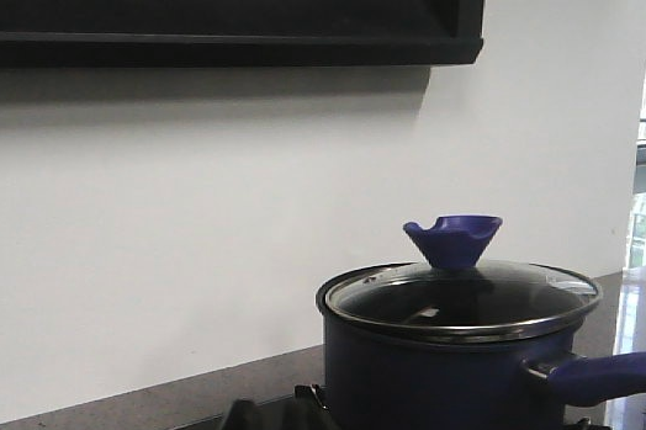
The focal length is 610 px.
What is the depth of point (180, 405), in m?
0.573
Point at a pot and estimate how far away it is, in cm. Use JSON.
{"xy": [439, 388], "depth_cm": 34.0}
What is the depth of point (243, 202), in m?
0.605
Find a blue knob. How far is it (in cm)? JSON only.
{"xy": [451, 240], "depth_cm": 36.7}
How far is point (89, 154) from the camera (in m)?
0.528
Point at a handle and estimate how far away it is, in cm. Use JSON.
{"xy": [612, 373], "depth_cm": 30.2}
